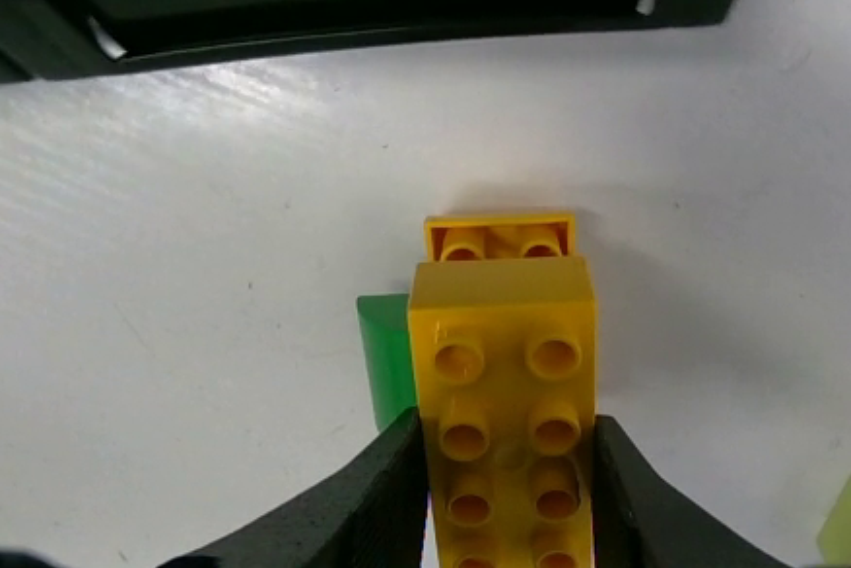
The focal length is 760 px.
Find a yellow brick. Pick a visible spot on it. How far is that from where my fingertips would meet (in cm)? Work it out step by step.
Where the fingertips would meet: at (511, 426), depth ≈ 14.9 cm
Yellow brick: at (508, 450), depth ≈ 13.5 cm
Forward = object depth - fingertip depth = 13.5 - 14.9 = -1.4 cm
Right of the fingertips ≈ 0.0 cm
Down from the fingertips ≈ 0.3 cm
Distance = √(forward² + right² + down²) = √((-1.4)² + 0.0² + 0.3²) = 1.4 cm
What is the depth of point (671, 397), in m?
0.20
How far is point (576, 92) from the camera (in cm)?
16.4
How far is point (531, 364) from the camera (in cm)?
12.2
